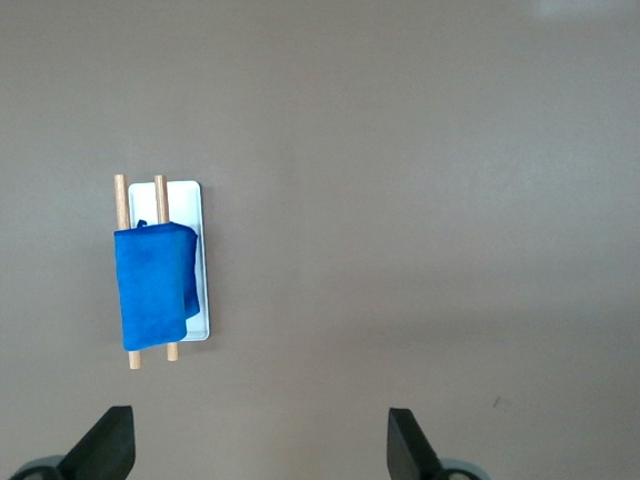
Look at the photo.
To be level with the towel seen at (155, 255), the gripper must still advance three hundred seventy millimetres.
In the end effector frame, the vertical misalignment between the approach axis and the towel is fifty millimetres up.
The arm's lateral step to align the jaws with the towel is one hundred fifty-four millimetres left.
